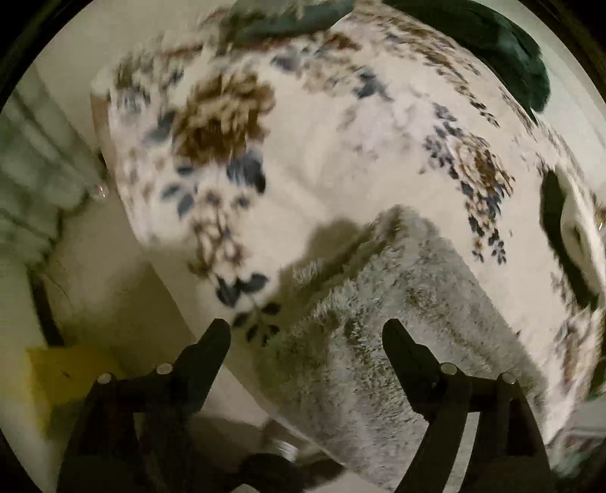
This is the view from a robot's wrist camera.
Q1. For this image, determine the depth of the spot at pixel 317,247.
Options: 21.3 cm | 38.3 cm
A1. 21.3 cm

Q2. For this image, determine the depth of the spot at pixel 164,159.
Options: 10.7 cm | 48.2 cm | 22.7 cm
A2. 22.7 cm

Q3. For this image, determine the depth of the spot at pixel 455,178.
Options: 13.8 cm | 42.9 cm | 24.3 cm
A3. 24.3 cm

